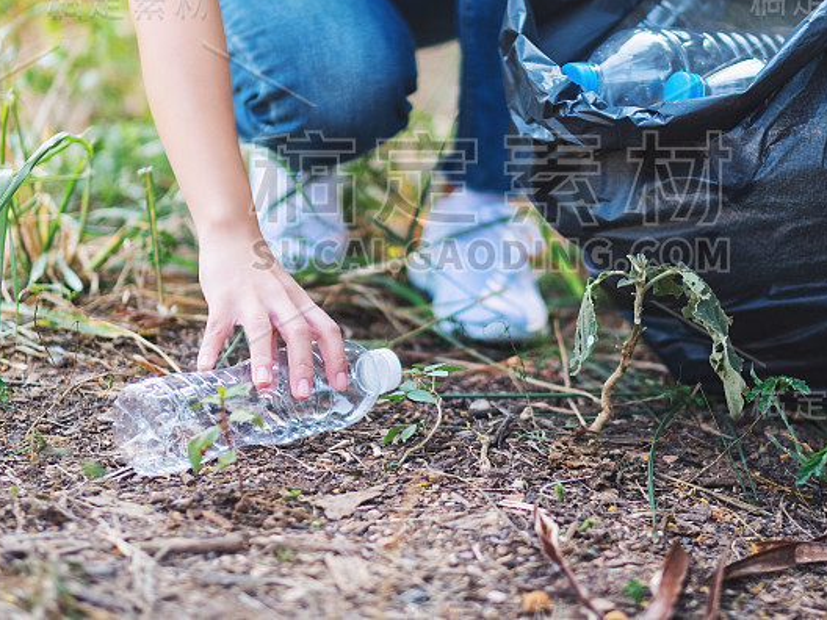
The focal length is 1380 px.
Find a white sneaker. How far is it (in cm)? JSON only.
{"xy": [480, 268], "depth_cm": 130.6}
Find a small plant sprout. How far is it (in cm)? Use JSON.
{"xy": [689, 310], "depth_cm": 97.1}
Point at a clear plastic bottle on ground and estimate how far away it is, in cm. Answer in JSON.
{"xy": [281, 414], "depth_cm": 107.8}
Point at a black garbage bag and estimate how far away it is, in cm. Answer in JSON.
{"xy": [802, 147], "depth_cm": 97.6}
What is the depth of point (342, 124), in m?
1.268
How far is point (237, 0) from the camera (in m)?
1.247
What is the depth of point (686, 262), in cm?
100.5
